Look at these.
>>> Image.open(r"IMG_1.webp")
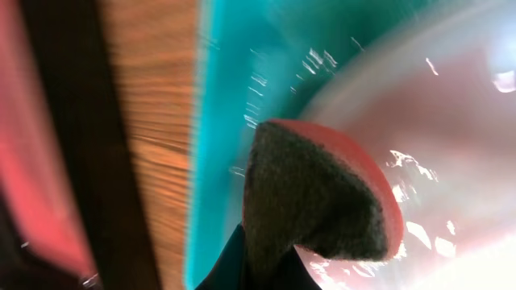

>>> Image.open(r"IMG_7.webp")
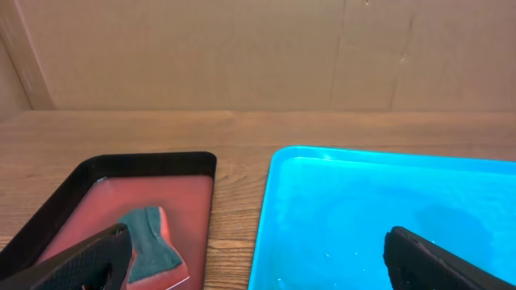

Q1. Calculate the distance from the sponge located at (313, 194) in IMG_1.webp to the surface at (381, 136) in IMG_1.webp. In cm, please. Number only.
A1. 4.2

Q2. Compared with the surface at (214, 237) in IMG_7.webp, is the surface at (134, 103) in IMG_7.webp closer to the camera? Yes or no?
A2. no

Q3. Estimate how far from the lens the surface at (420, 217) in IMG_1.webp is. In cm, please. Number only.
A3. 9.9

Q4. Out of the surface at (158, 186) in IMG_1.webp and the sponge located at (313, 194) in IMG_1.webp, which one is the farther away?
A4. surface at (158, 186) in IMG_1.webp

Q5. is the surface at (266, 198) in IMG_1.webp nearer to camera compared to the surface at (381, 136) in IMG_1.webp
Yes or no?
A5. yes

